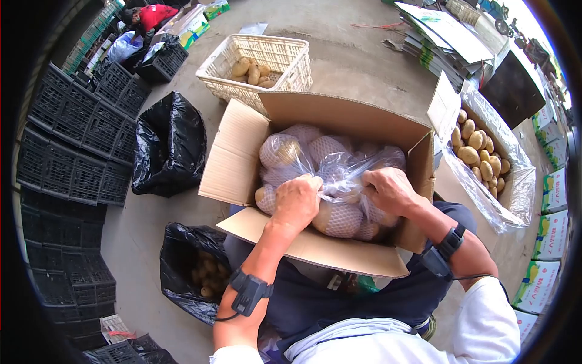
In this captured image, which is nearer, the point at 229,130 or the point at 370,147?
the point at 229,130

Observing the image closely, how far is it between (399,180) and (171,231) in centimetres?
74.8

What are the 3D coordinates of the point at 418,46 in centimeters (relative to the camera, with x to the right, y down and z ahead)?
(75.7, -79.0, 73.2)

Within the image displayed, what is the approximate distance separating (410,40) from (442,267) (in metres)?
1.190

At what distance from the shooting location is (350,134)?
50.9cm

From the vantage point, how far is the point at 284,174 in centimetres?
47.5

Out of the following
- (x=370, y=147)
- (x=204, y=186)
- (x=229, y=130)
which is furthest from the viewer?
(x=370, y=147)

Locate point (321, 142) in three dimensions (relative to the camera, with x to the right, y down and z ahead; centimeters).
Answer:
(7.0, -8.5, 47.1)

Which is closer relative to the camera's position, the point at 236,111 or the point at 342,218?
the point at 342,218

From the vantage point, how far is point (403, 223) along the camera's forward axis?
41.0 centimetres

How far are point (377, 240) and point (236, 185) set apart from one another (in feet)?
1.313

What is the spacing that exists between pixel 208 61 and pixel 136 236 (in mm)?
1233

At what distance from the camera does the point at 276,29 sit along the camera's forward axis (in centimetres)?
103.4

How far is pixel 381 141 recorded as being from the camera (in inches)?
19.30

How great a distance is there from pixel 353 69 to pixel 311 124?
65.6 cm

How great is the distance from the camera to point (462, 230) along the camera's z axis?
8.64 inches

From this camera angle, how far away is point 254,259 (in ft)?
0.944

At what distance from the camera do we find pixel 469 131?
1.406ft

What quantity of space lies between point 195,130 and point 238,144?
0.556m

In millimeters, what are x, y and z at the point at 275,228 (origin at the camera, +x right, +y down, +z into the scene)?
(-32, 89, 309)

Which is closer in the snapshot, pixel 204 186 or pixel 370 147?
pixel 204 186

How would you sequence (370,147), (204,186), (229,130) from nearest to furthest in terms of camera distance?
(204,186), (229,130), (370,147)

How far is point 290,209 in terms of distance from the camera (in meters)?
0.320
